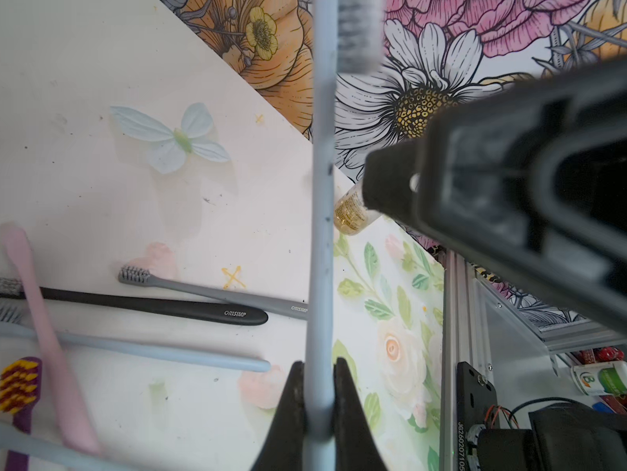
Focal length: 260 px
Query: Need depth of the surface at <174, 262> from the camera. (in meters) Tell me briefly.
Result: Roughly 0.234 m from the viewpoint.
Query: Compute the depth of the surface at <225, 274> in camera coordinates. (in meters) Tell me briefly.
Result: Close to 0.254 m.
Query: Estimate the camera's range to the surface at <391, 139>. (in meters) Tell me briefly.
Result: The depth is 0.442 m.
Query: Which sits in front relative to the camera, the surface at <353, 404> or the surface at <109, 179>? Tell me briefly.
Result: That's the surface at <353, 404>.
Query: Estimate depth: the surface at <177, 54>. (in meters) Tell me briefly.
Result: Approximately 0.353 m.
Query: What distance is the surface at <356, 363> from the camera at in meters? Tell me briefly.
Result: Estimated at 0.287 m.
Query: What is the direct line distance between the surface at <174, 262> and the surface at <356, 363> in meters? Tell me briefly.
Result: That's roughly 0.205 m.
